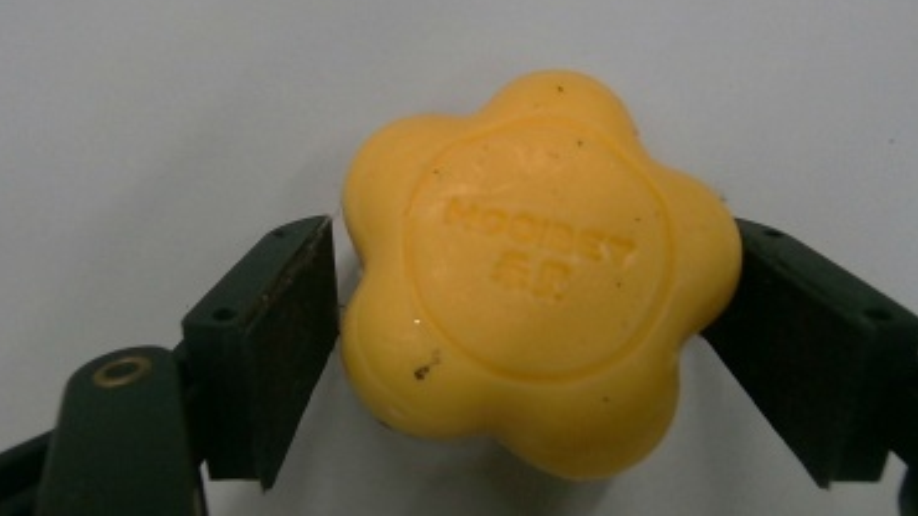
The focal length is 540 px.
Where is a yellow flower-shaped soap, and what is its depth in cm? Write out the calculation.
Location: (547, 249)
Endpoints: (346, 211), (713, 315)
Size in the image = sqrt((713 - 346)**2 + (315 - 211)**2) = 381 px
Physical size ~ 5.0 cm
Distance from the camera = focal length * physical size / size in the image = 540 * 5.0 / 381 = 7.1 cm
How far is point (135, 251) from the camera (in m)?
0.113
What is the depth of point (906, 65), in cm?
12.5
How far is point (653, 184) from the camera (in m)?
0.076
